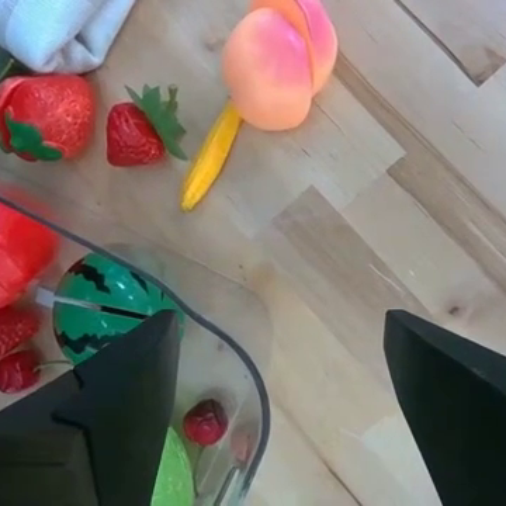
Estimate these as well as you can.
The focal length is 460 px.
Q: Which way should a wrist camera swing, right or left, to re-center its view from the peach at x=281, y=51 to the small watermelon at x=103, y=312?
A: Left.
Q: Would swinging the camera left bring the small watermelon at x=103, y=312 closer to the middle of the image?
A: Yes.
